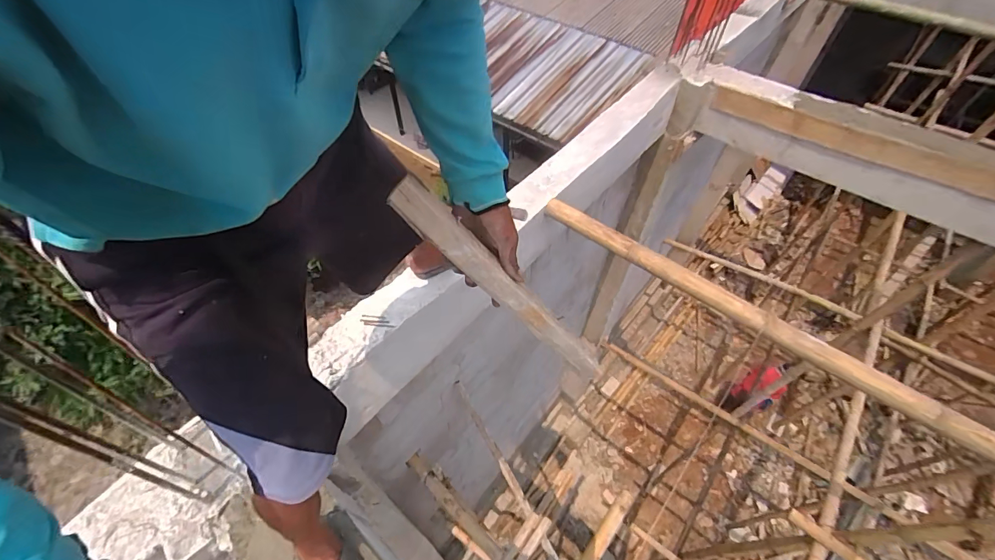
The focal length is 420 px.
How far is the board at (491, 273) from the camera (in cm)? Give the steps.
Edges: (396, 186), (600, 371)
Actual size ≈ 35.7 cm
Size in the image = √((600 - 396)² + (371 - 186)²) = 275 px
Depth = focal length · actual size / size in the image = 420 · 35.7 / 275 = 54.5 cm
